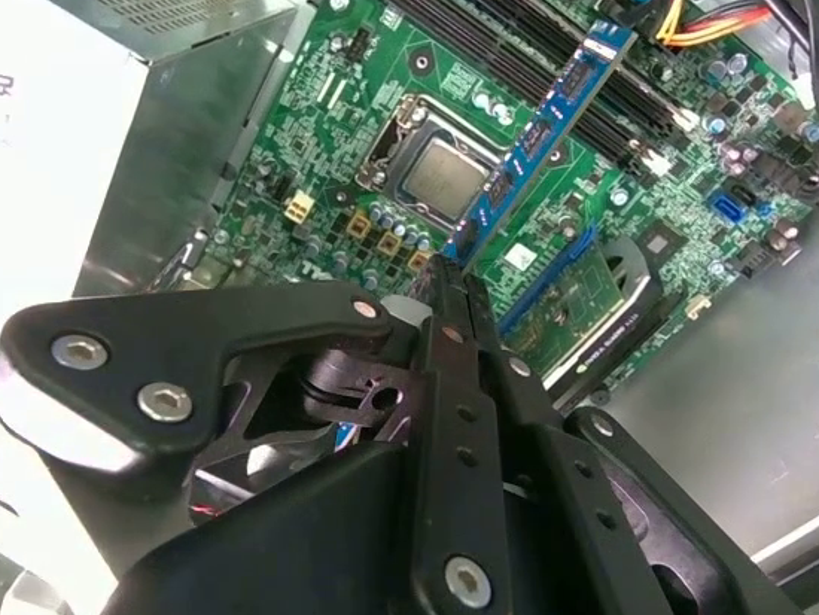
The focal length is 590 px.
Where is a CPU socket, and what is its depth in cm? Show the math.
Pixel: (429, 163)
Opposite edges: (403, 205), (458, 117)
Size in the image = √((458 - 403)² + (205 - 117)²) = 104 px
Real size ≈ 4.9 cm
Depth = focal length · real size / size in the image = 590 · 4.9 / 104 = 27.8 cm
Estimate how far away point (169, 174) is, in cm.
20.7
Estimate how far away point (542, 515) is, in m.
0.090
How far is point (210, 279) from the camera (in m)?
0.330
